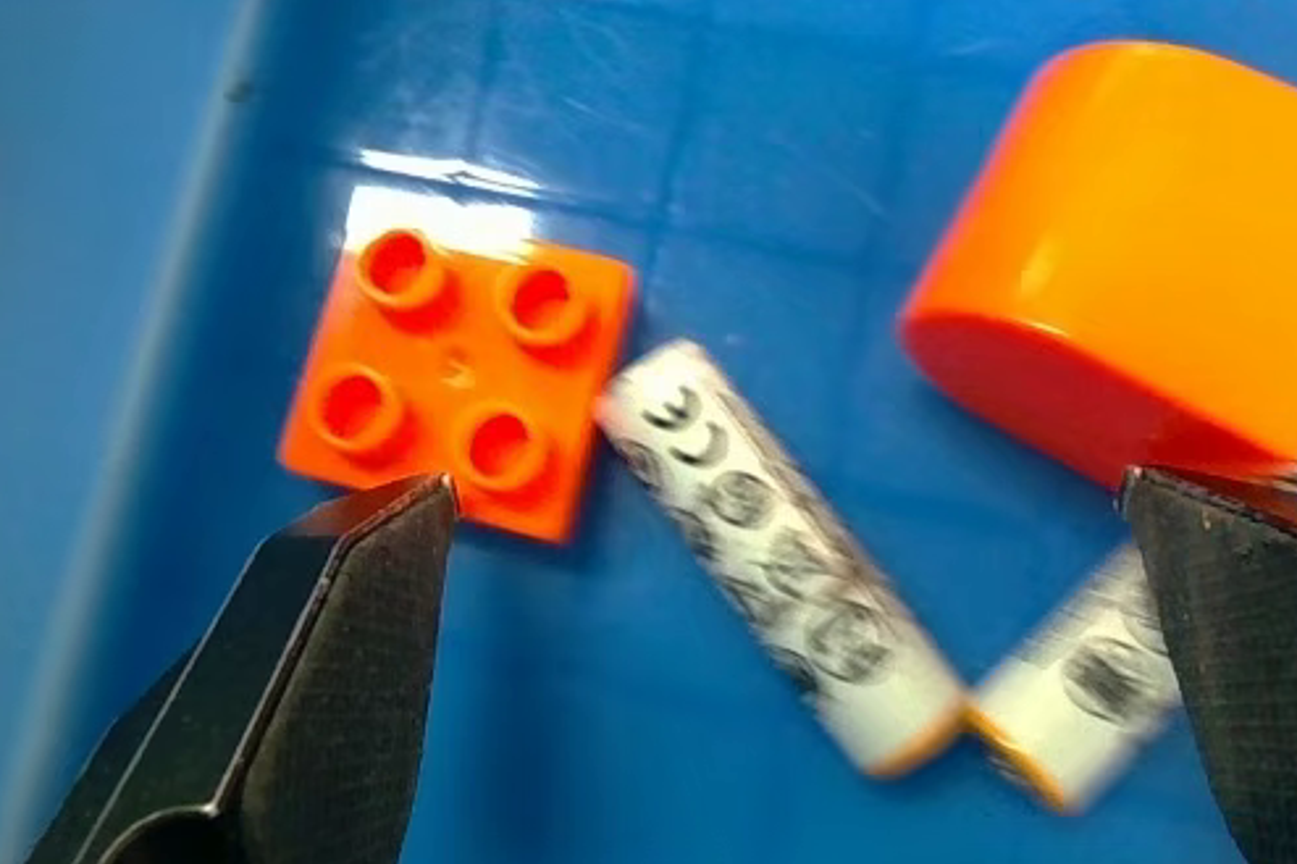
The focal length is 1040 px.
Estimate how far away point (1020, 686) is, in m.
0.107
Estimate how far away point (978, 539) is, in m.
0.116
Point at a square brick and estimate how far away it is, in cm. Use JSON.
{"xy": [458, 387], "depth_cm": 11.3}
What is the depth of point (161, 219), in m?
0.123
